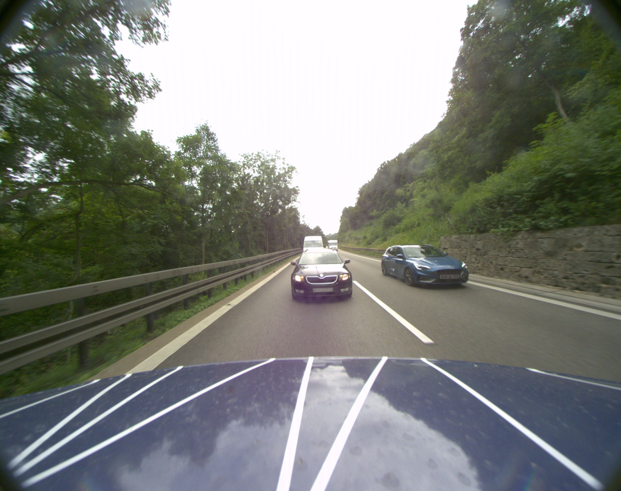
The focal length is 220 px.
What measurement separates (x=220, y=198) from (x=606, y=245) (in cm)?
2235

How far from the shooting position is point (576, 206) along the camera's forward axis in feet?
20.8

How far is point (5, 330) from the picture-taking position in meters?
2.35

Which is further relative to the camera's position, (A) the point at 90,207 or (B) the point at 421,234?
(B) the point at 421,234

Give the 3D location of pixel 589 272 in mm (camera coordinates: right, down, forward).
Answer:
(6906, 610, 5415)

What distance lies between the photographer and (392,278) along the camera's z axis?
30.1 ft

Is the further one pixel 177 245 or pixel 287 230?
pixel 287 230

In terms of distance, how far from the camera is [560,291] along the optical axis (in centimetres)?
593

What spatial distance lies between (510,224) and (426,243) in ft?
32.2

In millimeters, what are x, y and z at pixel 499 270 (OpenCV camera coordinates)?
(6875, 821, 7990)

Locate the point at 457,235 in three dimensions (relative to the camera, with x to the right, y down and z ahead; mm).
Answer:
(7562, -623, 11292)

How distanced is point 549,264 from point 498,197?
10.2ft

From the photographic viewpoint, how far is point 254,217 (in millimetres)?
28701

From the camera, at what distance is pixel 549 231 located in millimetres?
6467

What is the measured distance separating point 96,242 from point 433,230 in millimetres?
21756

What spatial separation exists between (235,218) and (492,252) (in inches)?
859

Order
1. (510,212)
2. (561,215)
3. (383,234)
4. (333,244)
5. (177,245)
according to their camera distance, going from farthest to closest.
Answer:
(333,244), (383,234), (177,245), (510,212), (561,215)

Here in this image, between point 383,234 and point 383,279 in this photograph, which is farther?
point 383,234

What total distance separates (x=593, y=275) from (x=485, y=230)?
431cm

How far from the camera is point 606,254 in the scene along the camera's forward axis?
519cm

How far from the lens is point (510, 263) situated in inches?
298

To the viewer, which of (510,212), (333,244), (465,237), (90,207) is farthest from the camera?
(333,244)

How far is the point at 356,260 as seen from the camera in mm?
21165
